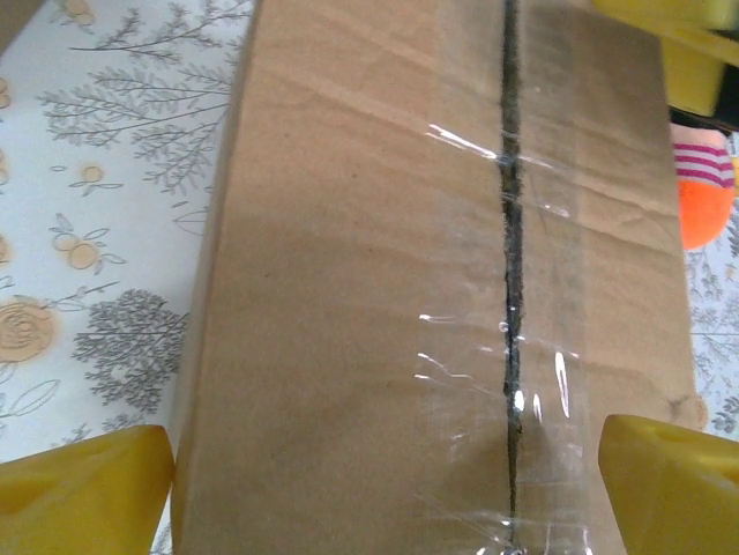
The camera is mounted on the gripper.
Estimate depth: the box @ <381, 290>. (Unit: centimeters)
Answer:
Its depth is about 10.8 cm.
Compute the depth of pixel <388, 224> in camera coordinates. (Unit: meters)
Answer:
Maybe 0.112 m.
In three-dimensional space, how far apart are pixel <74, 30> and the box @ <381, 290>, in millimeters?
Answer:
I get 244 mm.
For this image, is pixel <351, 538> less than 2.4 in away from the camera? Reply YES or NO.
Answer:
NO
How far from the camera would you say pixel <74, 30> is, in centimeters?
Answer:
That's 23.5 cm.
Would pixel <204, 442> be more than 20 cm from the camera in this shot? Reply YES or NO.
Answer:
NO
